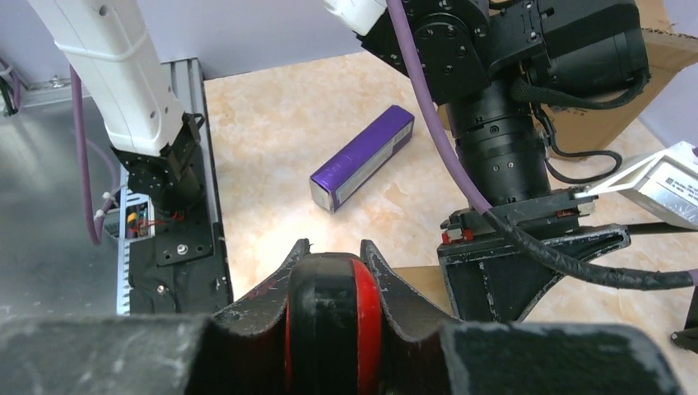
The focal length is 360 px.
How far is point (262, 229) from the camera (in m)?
0.483
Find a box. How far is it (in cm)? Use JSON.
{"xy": [588, 127], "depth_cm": 48.0}
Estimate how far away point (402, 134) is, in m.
0.529
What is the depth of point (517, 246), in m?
0.187
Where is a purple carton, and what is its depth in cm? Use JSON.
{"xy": [347, 170], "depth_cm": 47.4}
